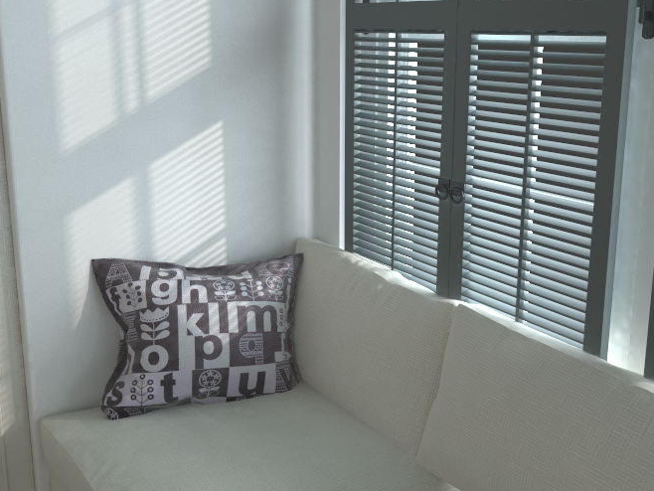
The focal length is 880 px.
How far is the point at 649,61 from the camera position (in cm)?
146

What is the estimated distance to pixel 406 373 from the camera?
1.89 meters

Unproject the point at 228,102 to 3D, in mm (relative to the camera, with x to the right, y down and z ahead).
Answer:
(-248, -358, 2214)

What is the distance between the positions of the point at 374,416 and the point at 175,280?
0.58 m

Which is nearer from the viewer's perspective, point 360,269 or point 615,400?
point 615,400

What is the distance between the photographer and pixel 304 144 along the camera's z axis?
2.35 meters

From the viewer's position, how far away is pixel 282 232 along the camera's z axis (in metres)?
2.37

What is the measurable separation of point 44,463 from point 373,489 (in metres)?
0.89

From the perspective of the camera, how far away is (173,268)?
2.17 meters

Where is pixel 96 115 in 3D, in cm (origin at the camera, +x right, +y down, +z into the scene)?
(-54, -30, 205)

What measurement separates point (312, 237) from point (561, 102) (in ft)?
3.28

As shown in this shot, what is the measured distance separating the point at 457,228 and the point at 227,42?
769 mm

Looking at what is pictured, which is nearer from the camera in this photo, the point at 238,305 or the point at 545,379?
the point at 545,379

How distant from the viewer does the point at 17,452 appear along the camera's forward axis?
2.16 m

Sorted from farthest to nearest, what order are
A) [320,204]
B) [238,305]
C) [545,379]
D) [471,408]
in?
1. [320,204]
2. [238,305]
3. [471,408]
4. [545,379]

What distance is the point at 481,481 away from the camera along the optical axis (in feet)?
5.38

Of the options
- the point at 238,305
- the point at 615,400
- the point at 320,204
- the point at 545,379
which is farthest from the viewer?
the point at 320,204

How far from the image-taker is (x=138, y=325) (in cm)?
208

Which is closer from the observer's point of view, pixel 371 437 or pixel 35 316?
pixel 371 437

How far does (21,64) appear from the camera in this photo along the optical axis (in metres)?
1.94

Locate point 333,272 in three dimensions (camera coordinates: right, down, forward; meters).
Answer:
(0.02, 0.07, 2.19)

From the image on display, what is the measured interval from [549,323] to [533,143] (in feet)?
1.12

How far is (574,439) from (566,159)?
490 millimetres
